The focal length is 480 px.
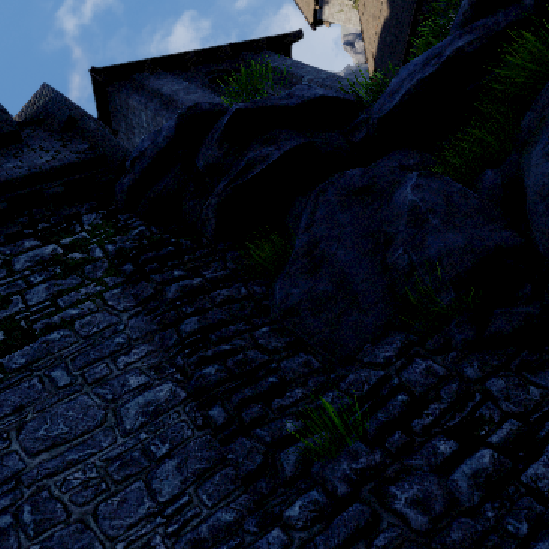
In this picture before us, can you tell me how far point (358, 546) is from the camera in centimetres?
382

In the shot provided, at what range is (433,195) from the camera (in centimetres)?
645

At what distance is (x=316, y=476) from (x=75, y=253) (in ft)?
17.0

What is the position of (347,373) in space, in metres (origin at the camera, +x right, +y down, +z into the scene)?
(0.82, 1.15, 5.47)

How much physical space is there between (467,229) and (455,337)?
138cm

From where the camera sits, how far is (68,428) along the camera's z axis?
4.89m

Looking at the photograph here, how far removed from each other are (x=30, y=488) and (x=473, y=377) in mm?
4651

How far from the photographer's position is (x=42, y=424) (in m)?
4.91

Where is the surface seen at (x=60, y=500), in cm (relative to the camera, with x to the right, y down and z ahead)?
(-207, 219, 425)

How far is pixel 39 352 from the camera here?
574 centimetres

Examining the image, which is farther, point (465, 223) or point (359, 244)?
point (359, 244)

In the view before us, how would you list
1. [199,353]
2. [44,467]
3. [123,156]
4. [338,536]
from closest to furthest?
1. [338,536]
2. [44,467]
3. [199,353]
4. [123,156]

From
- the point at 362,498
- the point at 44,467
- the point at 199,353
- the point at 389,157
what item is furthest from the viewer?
the point at 389,157

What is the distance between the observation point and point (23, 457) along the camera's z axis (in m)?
4.57

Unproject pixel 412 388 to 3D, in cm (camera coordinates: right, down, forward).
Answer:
(143, 122, 508)

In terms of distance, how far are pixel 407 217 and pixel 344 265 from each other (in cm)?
96

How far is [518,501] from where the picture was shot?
4122 millimetres

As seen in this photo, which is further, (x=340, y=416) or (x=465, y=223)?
(x=465, y=223)

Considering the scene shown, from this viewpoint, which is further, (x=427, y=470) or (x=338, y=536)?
(x=427, y=470)

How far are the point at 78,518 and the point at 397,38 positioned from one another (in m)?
21.0

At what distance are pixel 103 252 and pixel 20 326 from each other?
6.30 ft

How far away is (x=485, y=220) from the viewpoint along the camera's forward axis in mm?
6254

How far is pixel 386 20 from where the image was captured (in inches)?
848
